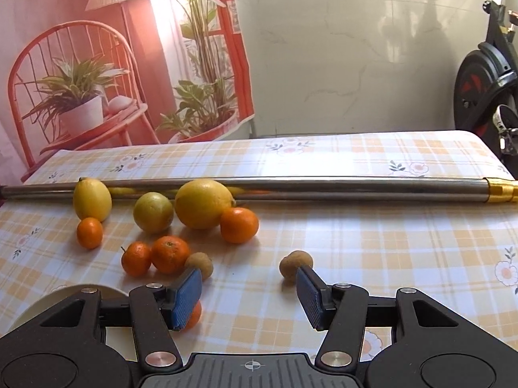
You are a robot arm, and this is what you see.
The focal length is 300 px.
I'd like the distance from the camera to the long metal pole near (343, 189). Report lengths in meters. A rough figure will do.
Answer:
The long metal pole near (343, 189) sits about 0.31 m away.
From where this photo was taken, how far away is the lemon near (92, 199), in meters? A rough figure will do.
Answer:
It's about 0.34 m away.
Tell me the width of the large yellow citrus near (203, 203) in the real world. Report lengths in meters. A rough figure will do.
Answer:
Somewhere near 0.05 m.
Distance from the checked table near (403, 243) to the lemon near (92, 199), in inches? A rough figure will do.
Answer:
Looks like 14 in.
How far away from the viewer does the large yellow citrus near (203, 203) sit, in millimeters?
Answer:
Depth: 299 mm.
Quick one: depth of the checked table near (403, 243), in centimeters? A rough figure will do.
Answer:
About 26 cm.
